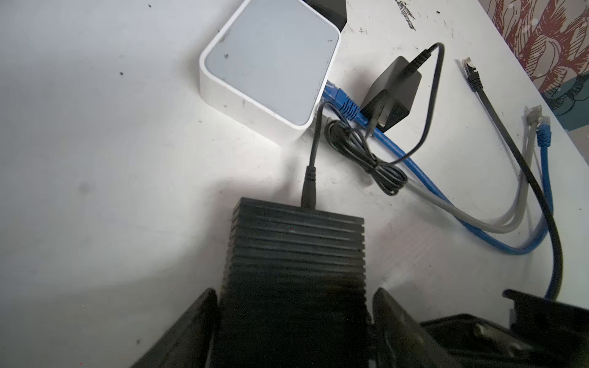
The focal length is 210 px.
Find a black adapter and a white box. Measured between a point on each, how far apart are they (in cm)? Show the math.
Black adapter: at (392, 92), depth ≈ 14.4 cm
White box: at (271, 63), depth ≈ 12.5 cm
Gap in the image plane ≈ 8.3 cm
Depth gap = 14.4 - 12.5 = 1.9 cm
Straight-line distance = √(gap in the image plane² + depth gap²) = √(8.3² + 1.9²) = 8.5 cm
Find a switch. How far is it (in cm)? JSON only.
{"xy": [296, 254], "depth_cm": 9.0}
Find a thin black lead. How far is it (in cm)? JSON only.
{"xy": [309, 185], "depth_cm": 11.4}
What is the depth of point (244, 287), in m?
0.080
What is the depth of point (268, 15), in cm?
13.7
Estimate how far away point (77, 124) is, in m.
0.098
